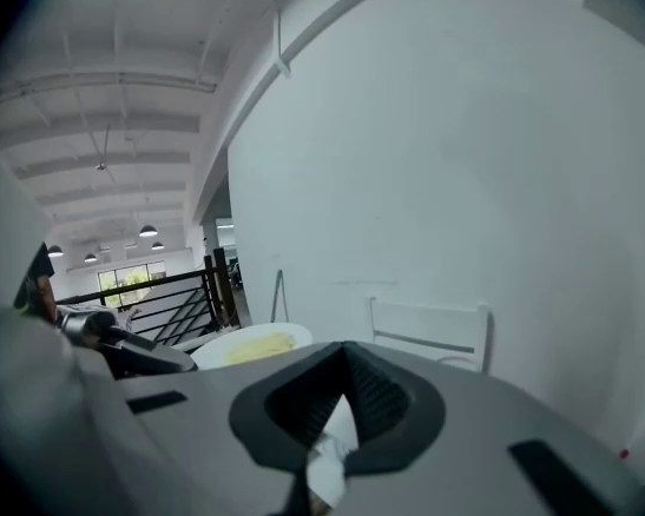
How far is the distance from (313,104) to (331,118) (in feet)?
0.516

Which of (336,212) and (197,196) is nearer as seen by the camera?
(336,212)

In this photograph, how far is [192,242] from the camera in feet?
14.631

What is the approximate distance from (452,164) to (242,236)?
53.38 inches

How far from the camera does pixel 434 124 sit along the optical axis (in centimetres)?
32.4

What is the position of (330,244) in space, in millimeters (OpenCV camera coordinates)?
(30, -50, 653)

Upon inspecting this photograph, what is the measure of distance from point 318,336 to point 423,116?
0.915 metres

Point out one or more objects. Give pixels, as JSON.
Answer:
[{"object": "plate", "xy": [254, 346]}]

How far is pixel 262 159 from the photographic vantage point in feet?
3.111

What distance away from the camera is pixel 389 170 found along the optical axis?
43.9 centimetres

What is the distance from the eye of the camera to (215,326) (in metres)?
2.516

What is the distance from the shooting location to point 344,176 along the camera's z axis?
1.816 ft

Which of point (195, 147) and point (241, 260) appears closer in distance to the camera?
point (241, 260)

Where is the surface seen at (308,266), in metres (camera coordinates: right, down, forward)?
(-0.062, 0.038, 0.774)

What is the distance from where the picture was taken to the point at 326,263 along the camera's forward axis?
687 mm

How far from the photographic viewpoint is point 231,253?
16.910ft

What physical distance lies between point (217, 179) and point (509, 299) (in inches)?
103.60

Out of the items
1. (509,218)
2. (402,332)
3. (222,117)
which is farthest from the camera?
(222,117)
